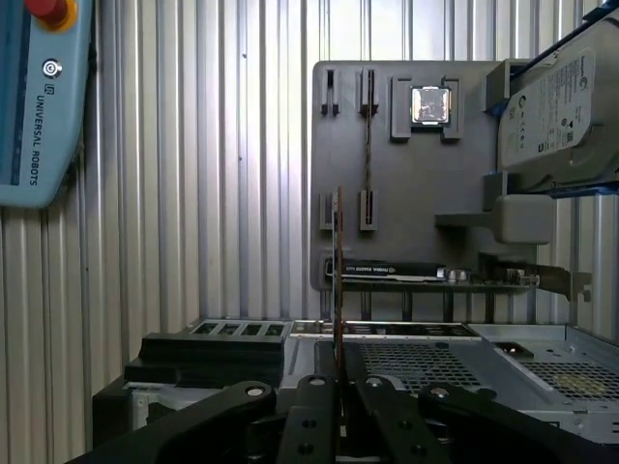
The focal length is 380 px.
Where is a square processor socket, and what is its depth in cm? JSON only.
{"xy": [430, 101], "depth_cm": 33.8}
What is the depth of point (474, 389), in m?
0.218
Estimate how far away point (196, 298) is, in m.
0.369
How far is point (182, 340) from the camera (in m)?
0.236
